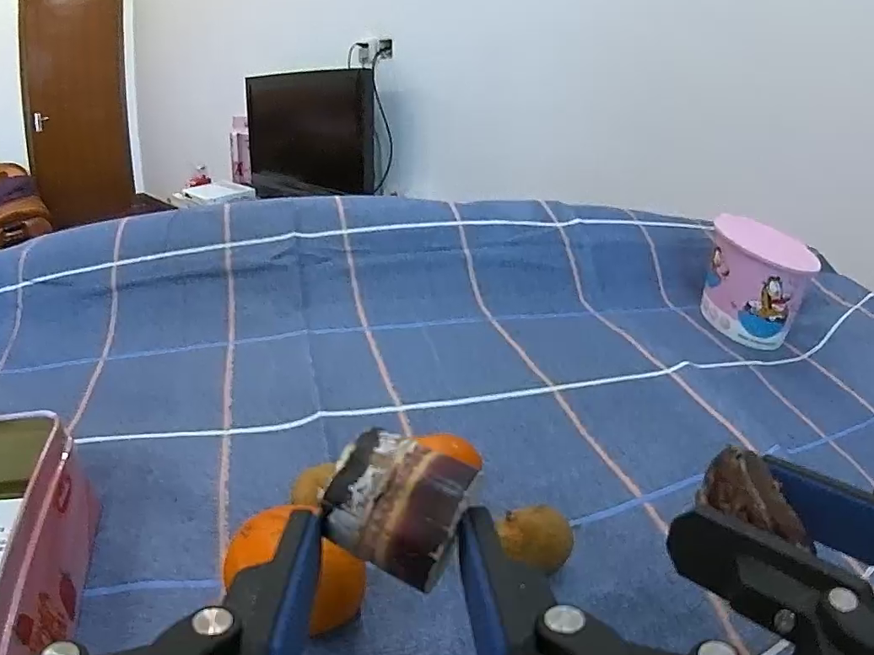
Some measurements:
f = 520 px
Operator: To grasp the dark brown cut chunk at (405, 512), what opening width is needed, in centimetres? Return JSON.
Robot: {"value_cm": 3.0}
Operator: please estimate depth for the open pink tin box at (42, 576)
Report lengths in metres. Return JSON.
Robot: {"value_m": 0.134}
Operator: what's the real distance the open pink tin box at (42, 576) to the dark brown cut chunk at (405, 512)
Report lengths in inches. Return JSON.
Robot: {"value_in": 4.9}
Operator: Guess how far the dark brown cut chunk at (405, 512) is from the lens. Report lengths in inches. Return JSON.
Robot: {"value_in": 4.3}
